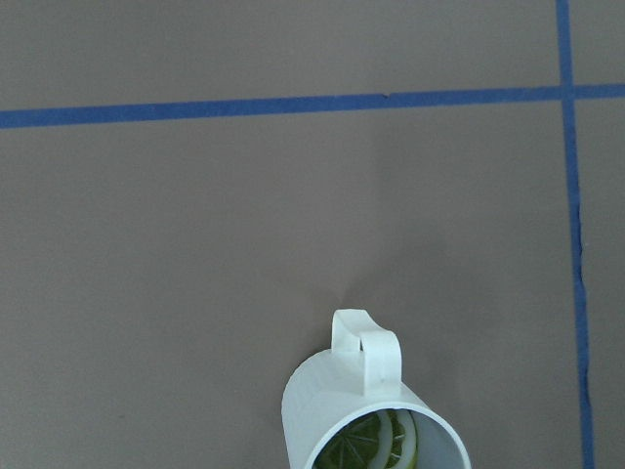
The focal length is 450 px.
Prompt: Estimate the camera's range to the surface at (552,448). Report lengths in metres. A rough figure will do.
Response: ~0.33m

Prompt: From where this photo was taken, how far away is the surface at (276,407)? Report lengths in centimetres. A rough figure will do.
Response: ~29cm

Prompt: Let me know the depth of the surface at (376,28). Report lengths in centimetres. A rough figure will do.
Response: ~29cm

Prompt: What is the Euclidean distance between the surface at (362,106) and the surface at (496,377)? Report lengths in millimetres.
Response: ~207mm

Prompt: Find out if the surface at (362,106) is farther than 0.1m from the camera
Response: yes

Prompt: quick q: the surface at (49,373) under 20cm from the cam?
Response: no

